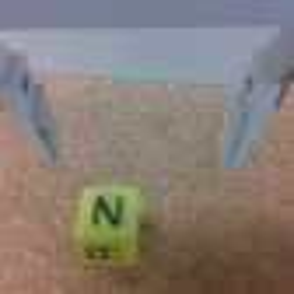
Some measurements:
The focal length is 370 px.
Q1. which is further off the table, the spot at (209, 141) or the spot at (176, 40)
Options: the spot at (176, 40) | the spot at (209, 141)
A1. the spot at (176, 40)

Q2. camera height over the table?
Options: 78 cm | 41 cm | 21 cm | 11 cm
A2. 21 cm

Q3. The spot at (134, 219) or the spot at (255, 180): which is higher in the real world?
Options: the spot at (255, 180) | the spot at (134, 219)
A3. the spot at (134, 219)

